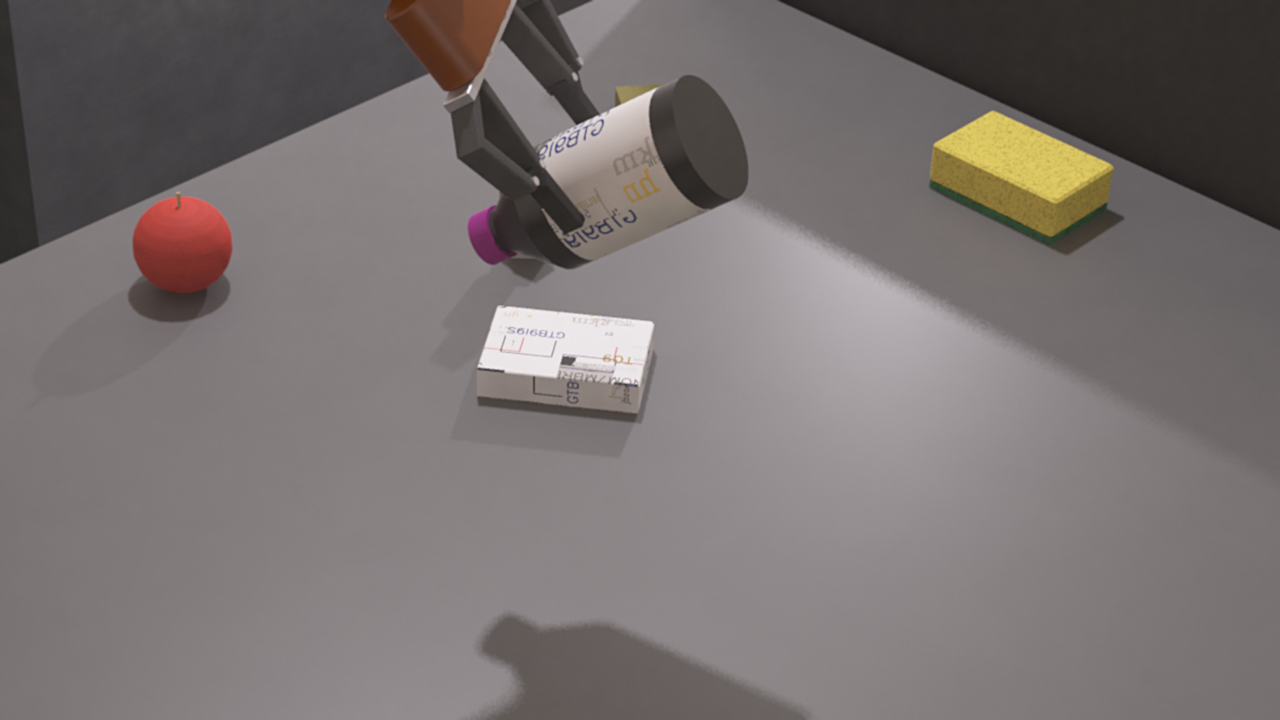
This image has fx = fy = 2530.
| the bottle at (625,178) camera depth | 1.29 meters. |
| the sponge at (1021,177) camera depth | 1.75 meters. |
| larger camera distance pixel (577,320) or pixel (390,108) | Pixel (390,108). |
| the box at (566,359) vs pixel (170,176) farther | Pixel (170,176). |
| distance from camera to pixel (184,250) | 1.63 meters. |
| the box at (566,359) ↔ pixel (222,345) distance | 0.22 meters. |
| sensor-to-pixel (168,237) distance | 1.62 meters. |
